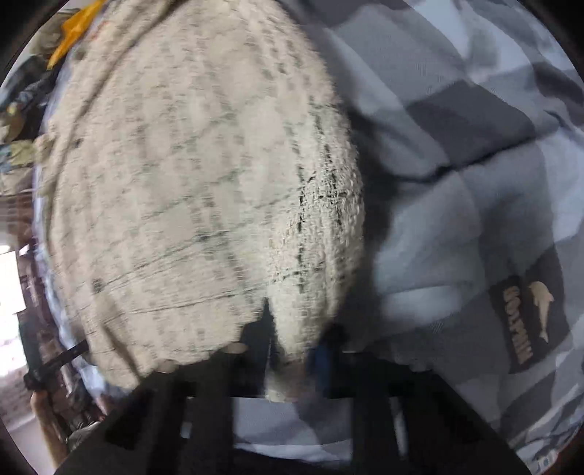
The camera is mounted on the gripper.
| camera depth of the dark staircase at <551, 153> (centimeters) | no dark staircase in this image |
| pixel <357, 297> camera range (centimeters) | 11.5 |
| measured depth of the bedcover at <456, 227> (centimeters) | 9.4 |
| distance from camera to pixel <429, 93> (centimeters) | 8.1 |
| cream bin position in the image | cream bin not visible |
